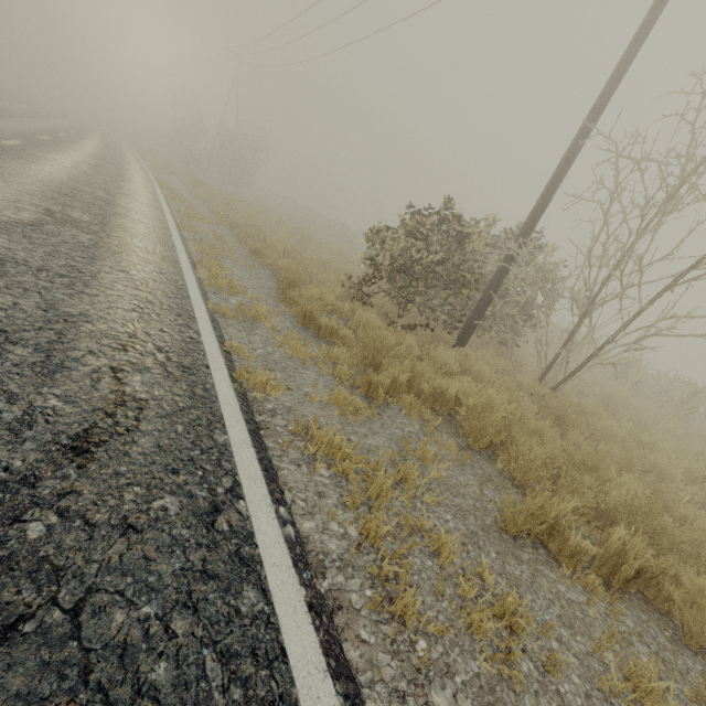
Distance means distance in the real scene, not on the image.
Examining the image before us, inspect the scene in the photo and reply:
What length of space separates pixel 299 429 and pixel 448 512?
4.85 feet

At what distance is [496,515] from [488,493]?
24.2 inches

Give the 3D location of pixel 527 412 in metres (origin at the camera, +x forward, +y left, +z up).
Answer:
(6.17, -3.06, -1.03)

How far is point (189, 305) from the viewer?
14.8ft

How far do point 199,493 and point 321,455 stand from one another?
1209mm

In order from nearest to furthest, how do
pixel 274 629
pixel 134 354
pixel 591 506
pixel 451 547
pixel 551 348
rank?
pixel 274 629, pixel 451 547, pixel 134 354, pixel 591 506, pixel 551 348

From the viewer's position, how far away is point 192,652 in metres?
1.36

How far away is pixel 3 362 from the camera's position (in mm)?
2266

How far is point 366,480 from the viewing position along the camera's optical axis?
3012mm

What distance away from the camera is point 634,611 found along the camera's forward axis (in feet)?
9.37

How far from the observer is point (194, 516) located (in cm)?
188

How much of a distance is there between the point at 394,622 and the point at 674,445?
8846 mm

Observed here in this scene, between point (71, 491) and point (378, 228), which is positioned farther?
point (378, 228)

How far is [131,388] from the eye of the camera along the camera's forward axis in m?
2.57

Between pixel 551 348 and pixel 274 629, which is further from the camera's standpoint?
pixel 551 348

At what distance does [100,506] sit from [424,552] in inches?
80.3

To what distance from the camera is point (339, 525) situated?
2.42 meters

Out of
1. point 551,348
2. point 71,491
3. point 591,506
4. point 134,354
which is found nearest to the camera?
point 71,491

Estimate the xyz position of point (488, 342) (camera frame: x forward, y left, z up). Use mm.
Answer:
(10062, -3852, 299)

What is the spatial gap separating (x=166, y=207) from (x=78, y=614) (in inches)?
453

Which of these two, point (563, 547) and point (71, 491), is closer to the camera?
point (71, 491)

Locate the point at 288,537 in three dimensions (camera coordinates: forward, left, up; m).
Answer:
(2.05, 0.37, -1.07)

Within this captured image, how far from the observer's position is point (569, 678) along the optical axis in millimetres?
2096
